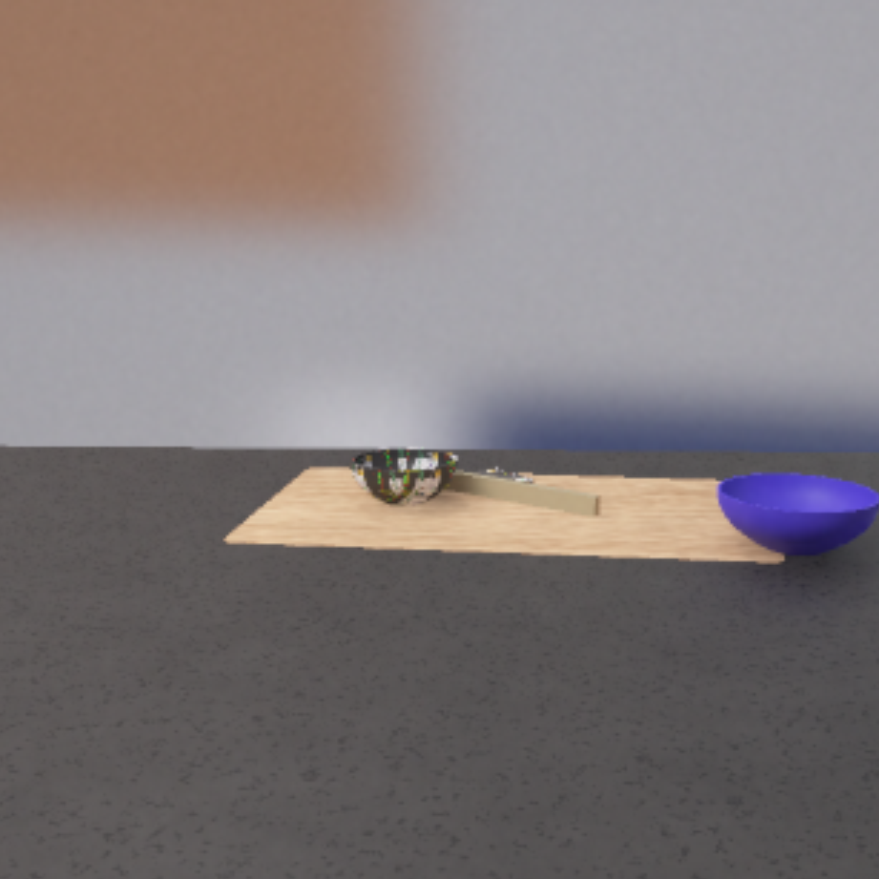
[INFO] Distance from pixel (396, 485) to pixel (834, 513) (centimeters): 40
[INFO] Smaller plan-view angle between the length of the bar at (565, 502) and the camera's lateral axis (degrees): 38
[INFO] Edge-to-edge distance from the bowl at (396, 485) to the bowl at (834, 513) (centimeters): 26
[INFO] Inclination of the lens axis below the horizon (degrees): 11
